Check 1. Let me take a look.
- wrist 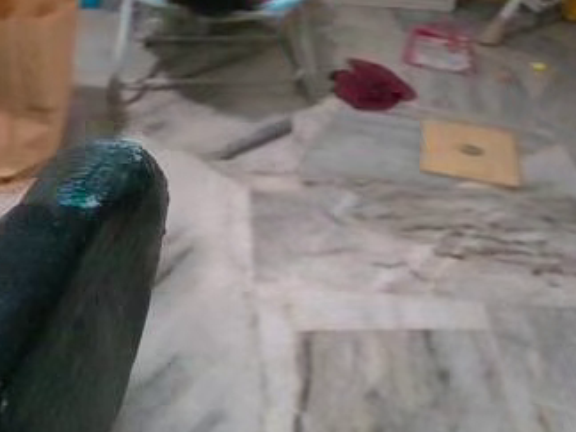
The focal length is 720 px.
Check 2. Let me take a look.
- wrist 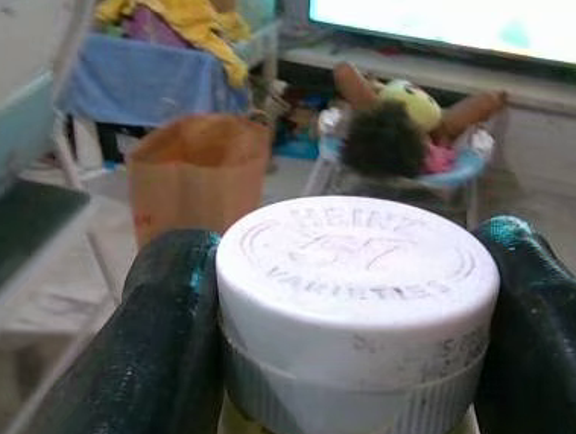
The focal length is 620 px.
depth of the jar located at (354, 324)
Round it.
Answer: About 0.07 m from the camera.
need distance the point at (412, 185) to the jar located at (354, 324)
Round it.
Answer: Looks like 1.25 m.
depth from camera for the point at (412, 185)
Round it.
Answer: The depth is 1.29 m.
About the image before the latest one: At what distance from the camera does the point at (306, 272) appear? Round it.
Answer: Somewhere near 1.21 m.
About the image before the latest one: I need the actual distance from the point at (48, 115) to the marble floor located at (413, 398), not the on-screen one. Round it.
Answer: About 0.77 m, straight-line.
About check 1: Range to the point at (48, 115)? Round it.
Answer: About 1.28 m from the camera.
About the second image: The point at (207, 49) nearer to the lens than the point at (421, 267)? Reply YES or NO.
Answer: NO
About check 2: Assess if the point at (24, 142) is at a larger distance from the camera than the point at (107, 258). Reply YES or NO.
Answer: NO
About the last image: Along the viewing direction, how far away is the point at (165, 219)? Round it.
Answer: 1.29 m or so.
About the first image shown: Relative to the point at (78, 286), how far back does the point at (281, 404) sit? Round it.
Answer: The gap is 0.94 m.
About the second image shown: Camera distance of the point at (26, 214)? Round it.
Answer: 0.88 m or so.
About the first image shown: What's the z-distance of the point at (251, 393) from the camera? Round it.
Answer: Depth: 1.03 m.
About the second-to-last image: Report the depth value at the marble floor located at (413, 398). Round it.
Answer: That's 1.04 m.
